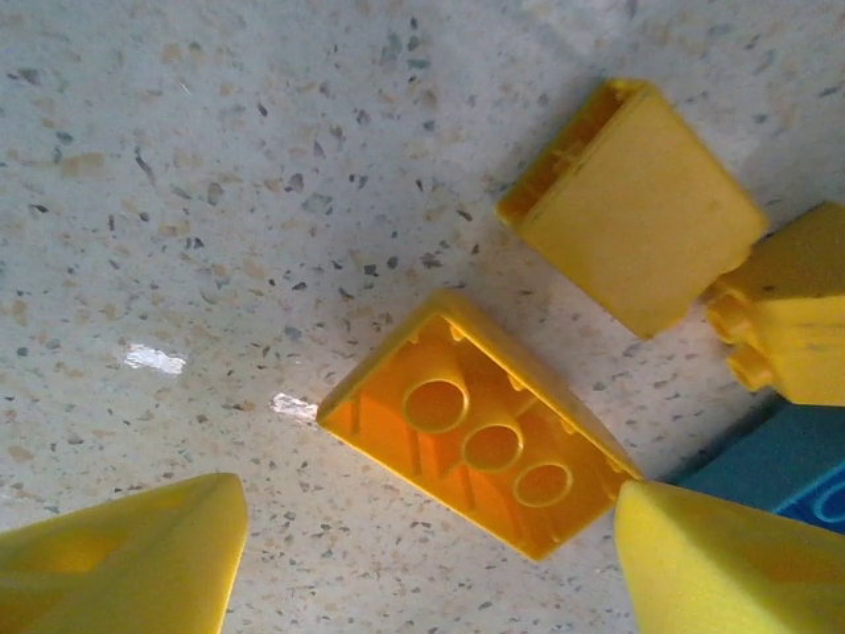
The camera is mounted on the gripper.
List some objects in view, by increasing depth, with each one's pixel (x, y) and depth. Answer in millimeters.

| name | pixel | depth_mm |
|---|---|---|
| yellow toy block | [626, 201] | 88 |
| yellow toy block | [448, 402] | 97 |
| yellow toy block | [783, 311] | 98 |
| blue toy block | [792, 465] | 119 |

